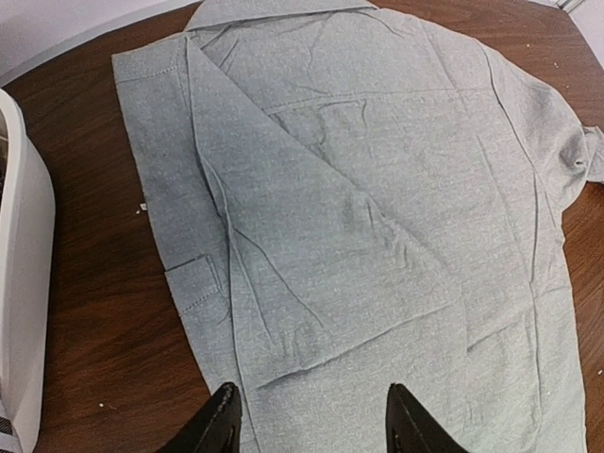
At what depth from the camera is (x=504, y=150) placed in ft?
0.834

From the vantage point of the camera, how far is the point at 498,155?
25.1cm

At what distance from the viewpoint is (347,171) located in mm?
219

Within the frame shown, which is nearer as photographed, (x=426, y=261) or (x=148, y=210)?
(x=148, y=210)

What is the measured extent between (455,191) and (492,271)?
72mm

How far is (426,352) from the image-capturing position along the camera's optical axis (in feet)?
0.672

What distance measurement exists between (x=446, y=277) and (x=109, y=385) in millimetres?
248

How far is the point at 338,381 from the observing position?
7.56 inches

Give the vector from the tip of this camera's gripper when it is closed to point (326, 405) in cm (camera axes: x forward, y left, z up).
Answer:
(9.6, -0.9, -5.8)

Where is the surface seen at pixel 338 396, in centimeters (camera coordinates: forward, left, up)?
(19.1, -1.9, -10.6)

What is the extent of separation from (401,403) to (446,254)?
165 mm

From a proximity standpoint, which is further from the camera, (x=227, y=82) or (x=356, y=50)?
(x=356, y=50)

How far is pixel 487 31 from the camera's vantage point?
28.6cm

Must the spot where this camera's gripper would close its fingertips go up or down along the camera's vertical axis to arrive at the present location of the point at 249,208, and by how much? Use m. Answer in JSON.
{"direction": "up", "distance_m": 0.071}

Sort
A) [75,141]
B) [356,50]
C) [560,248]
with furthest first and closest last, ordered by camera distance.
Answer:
[560,248]
[356,50]
[75,141]

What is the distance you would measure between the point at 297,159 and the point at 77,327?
0.629ft

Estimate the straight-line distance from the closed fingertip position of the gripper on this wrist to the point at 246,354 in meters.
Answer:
0.103

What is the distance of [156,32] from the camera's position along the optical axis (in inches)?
8.32

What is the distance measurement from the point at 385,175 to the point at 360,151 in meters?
0.025

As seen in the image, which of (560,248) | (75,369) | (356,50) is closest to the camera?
(75,369)

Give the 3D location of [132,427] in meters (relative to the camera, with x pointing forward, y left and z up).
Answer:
(0.166, 0.121, -0.130)

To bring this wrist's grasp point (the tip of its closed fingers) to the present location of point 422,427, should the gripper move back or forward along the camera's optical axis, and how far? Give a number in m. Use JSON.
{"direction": "back", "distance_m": 0.028}

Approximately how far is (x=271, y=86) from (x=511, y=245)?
23.4 centimetres

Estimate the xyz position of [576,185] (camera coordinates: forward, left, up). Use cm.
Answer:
(27.5, -30.8, 5.9)

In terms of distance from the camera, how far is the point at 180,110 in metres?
0.197

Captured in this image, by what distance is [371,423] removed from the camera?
19.2 cm

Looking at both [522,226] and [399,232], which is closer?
[399,232]
